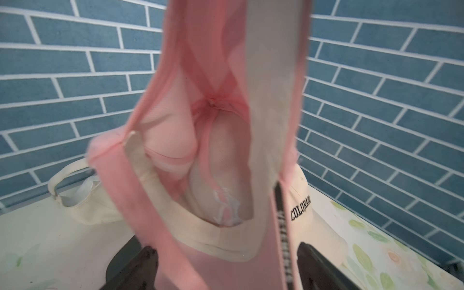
**Question:** Distance between end-effector fingertips and the strap at 60,175? [mm]
**Answer:** 259 mm

